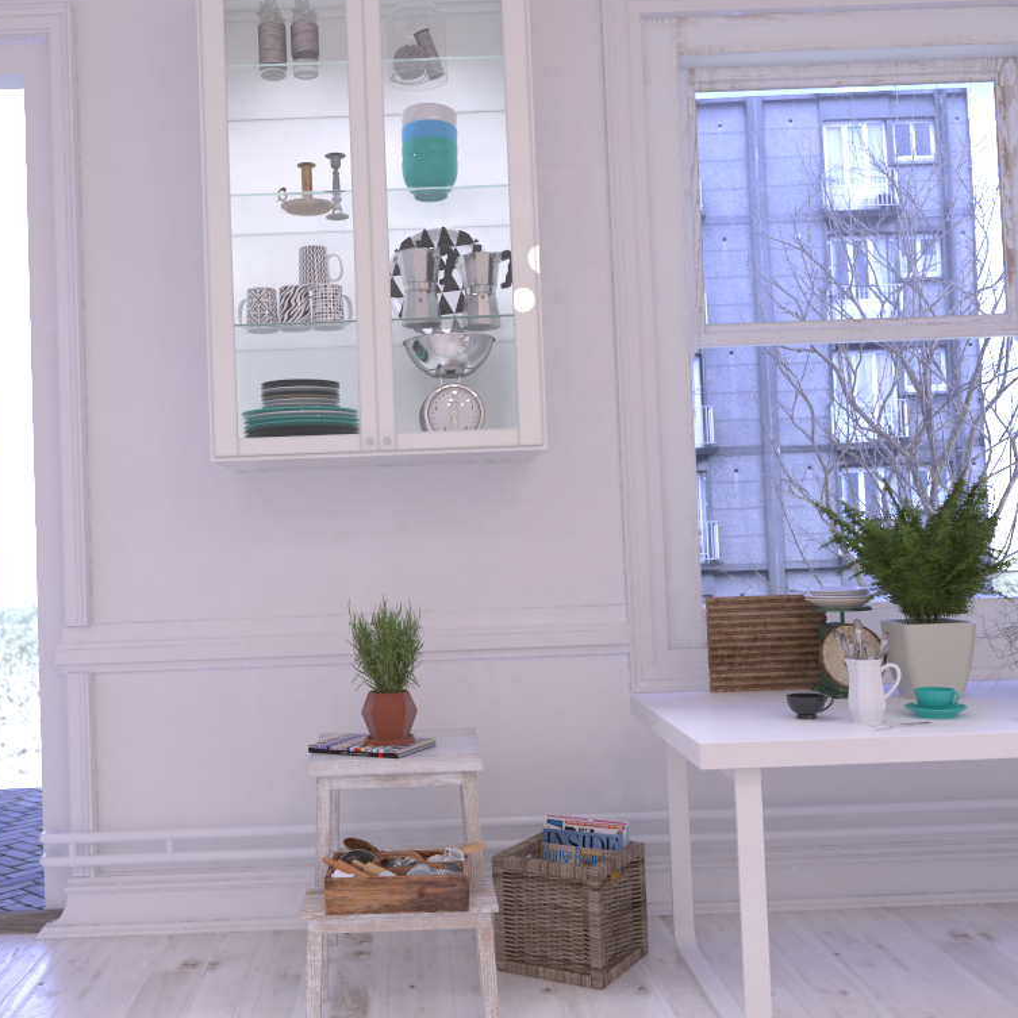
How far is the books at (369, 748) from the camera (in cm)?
284.0
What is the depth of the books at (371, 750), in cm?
284.0
